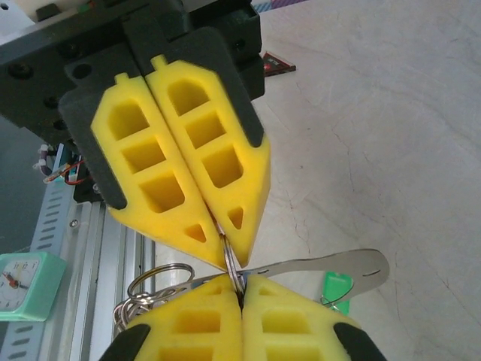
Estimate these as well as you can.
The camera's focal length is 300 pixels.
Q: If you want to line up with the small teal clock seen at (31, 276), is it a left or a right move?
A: left
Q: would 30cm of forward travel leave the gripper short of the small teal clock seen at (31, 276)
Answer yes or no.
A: no
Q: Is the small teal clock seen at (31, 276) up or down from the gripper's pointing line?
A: down
